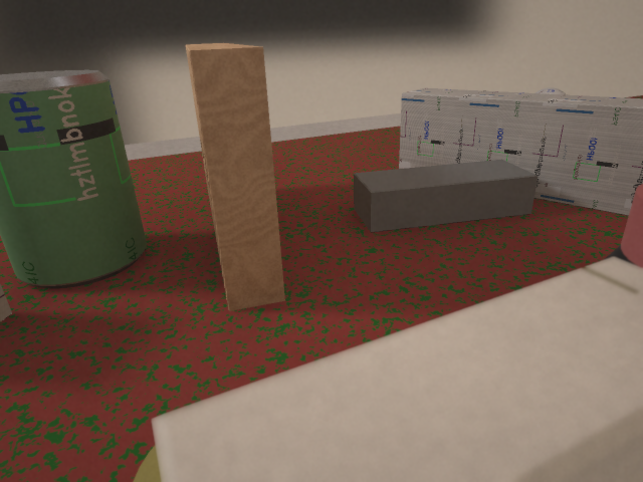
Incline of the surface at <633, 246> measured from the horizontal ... 90 deg
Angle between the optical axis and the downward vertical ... 65 deg
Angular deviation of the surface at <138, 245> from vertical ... 0 deg
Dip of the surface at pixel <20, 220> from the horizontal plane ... 90 deg
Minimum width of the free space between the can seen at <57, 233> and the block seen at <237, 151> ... 44 millimeters
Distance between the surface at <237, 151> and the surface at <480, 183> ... 181 millimeters
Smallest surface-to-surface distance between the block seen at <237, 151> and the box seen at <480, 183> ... 73 millimeters
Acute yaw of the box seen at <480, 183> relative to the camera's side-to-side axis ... 11 deg
